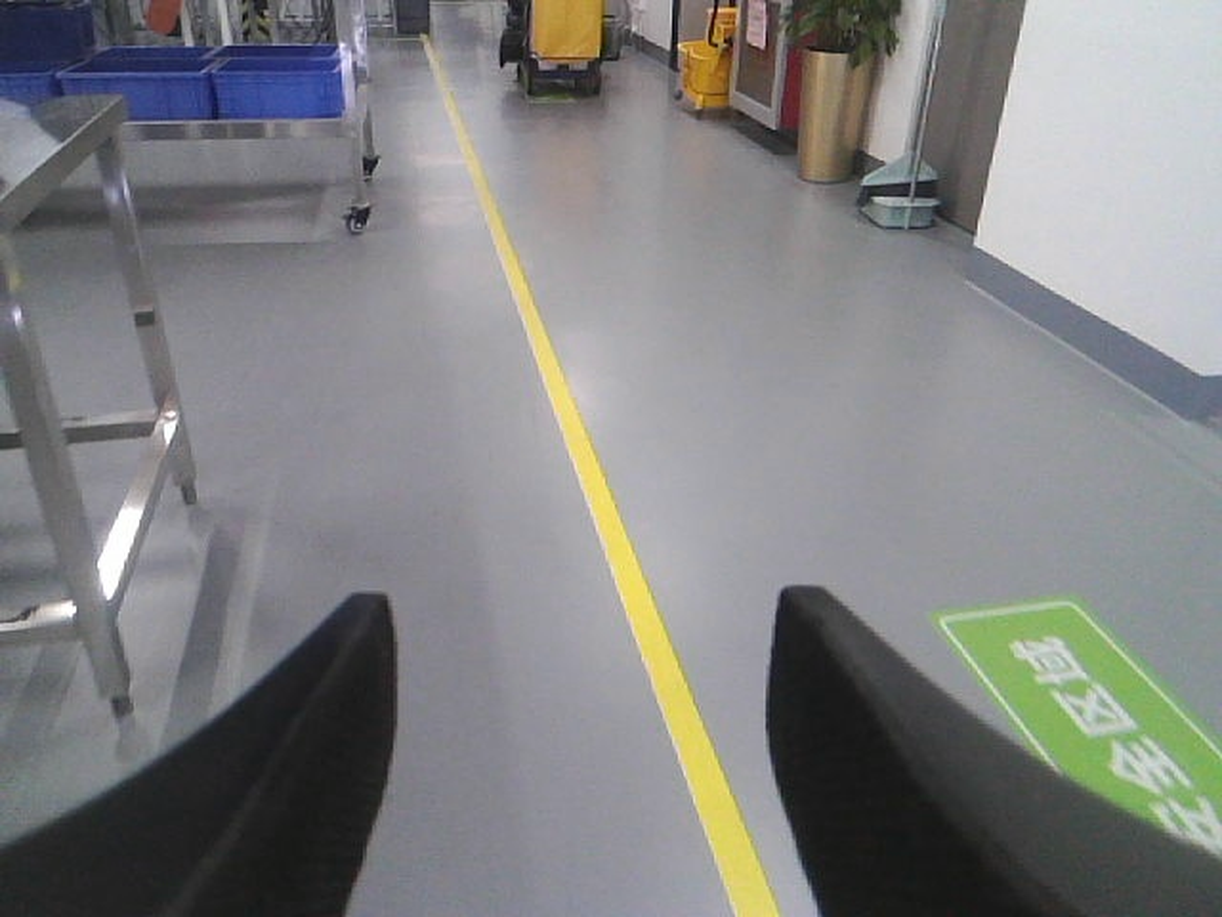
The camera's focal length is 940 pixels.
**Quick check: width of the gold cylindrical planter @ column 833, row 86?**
Maybe 0.27 metres.

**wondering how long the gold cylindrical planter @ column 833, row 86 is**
I make the gold cylindrical planter @ column 833, row 86 about 0.52 metres.

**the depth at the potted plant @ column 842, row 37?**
Maybe 3.98 metres.

